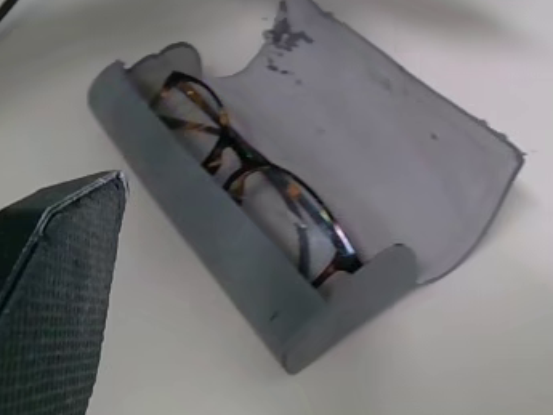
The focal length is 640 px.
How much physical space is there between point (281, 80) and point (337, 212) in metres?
0.085

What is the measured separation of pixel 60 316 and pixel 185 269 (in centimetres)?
16.0

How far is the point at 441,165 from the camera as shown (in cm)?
25.4

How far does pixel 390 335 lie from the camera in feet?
0.702

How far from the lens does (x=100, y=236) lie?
3.58 inches

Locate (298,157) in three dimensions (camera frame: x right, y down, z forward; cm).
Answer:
(1.0, -2.2, 27.2)

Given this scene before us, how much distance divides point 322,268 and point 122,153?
10.2 centimetres

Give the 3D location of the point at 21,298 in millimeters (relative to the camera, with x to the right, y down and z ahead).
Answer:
(-27, 9, 67)

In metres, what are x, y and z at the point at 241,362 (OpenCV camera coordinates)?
(-0.011, 0.050, 0.209)

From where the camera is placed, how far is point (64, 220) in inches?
3.08

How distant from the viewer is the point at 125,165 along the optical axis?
272mm

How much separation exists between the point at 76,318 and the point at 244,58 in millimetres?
253

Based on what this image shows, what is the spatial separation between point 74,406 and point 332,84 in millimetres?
238

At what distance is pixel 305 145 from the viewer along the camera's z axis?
0.908 feet

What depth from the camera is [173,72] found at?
273 millimetres

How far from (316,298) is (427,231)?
2.57 inches

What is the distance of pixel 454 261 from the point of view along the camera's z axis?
232 millimetres

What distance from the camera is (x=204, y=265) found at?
0.236 metres
